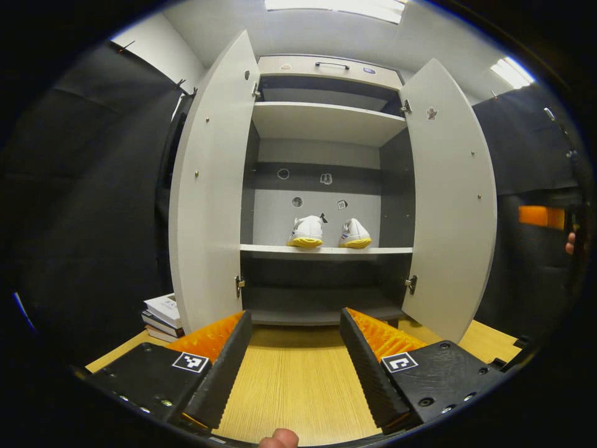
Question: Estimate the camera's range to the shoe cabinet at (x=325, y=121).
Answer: 56.5 centimeters.

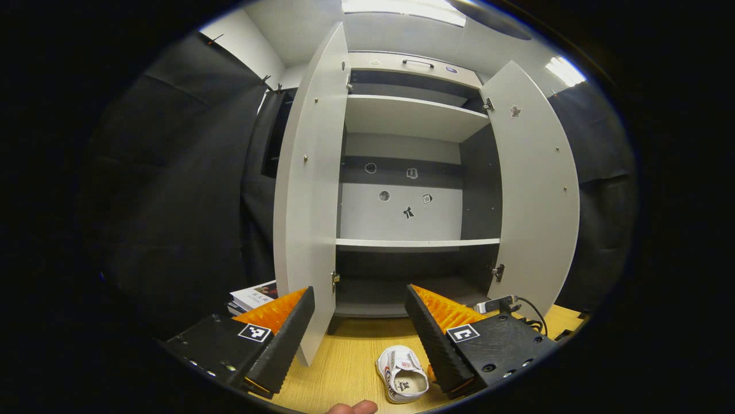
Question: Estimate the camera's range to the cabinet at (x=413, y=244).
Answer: 39.4 centimeters.

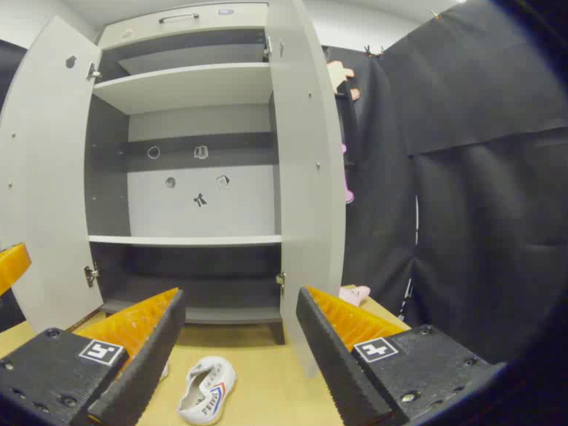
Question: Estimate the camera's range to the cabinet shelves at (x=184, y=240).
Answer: 43.9 centimeters.

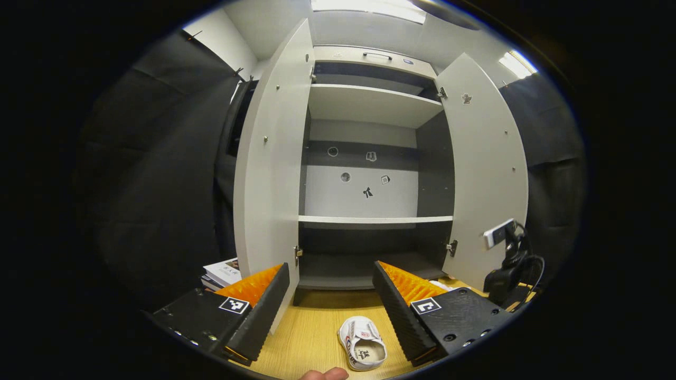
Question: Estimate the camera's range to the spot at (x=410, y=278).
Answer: 10.3 centimeters.

